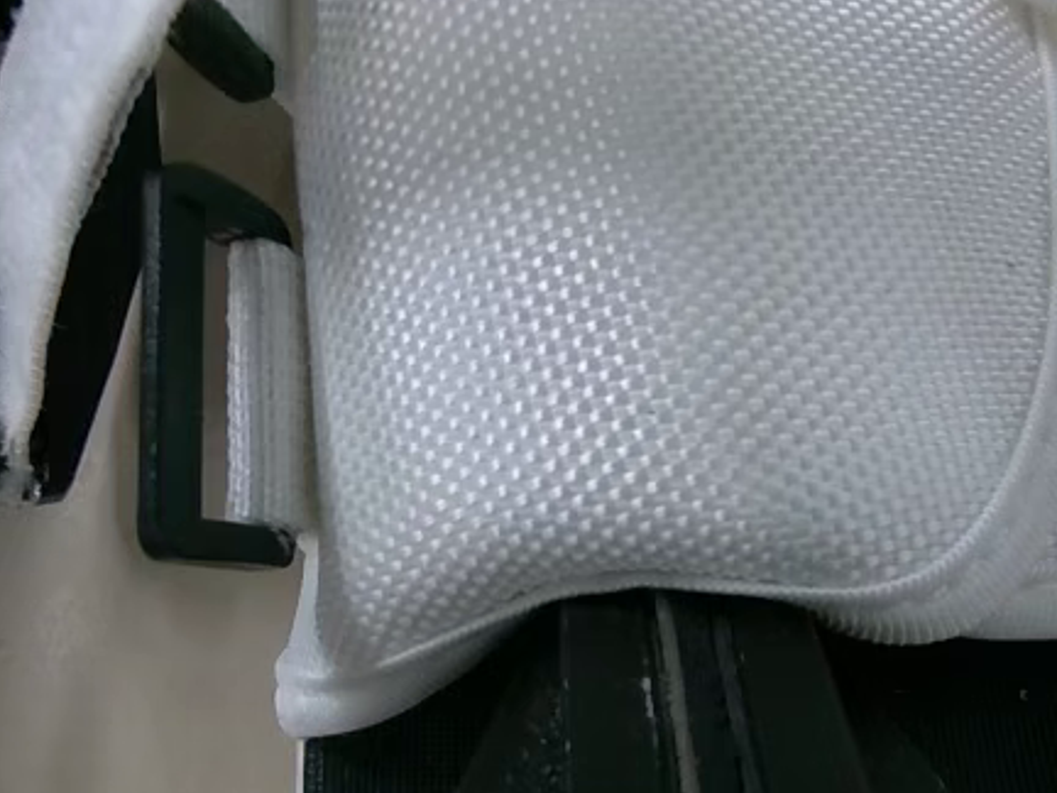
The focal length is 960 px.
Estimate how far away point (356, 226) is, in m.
0.08
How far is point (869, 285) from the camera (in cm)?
7.4
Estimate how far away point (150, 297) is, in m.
0.09
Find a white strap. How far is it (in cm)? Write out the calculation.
Pixel: (270, 365)
Edges: (271, 243), (271, 524)
Apparent size = 524 - 243 = 281 px
Real size ~ 2.5 cm
Distance = focal length * real size / apparent size = 960 * 2.5 / 281 = 8.5 cm
